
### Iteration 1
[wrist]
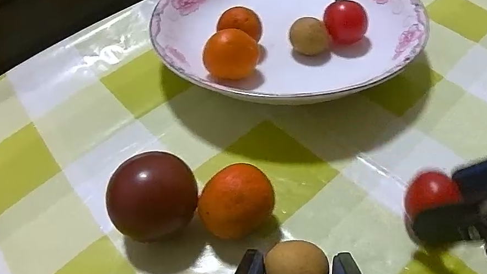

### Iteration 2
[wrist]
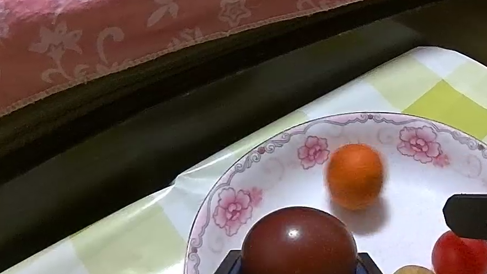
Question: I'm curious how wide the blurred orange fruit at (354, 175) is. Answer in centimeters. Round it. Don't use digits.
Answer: three centimetres

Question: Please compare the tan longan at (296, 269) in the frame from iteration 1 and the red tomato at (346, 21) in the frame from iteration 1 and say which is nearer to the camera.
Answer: the tan longan

